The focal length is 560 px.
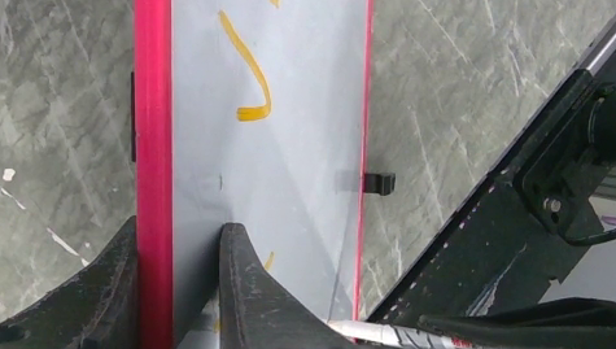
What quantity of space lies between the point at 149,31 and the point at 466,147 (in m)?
0.38

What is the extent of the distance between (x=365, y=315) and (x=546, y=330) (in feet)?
0.63

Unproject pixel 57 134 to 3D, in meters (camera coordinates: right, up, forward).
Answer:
(-0.140, 0.023, 0.295)

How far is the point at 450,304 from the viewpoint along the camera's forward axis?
1.515ft

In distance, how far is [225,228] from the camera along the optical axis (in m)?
0.13

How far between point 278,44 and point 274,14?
10 millimetres

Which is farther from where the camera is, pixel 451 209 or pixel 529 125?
pixel 529 125

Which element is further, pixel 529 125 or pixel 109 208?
pixel 529 125

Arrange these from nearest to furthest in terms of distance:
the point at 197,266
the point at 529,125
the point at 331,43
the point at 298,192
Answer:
the point at 197,266 < the point at 298,192 < the point at 331,43 < the point at 529,125

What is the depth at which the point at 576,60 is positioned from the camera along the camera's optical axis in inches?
19.62

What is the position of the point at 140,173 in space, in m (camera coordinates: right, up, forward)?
(-0.033, 0.000, 0.108)

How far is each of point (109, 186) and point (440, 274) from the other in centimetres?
26.4

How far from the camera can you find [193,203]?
12.3 cm

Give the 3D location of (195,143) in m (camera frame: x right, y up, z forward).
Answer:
(-0.025, 0.007, 0.123)

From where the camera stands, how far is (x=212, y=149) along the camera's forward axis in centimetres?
13.2

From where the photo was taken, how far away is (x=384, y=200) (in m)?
0.42

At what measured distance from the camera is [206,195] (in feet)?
0.43

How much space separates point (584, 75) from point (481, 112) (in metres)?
0.10

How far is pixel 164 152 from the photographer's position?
10.7cm

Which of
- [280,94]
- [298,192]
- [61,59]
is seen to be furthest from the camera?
[61,59]

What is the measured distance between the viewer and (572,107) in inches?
19.28

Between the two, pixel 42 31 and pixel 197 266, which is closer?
pixel 197 266
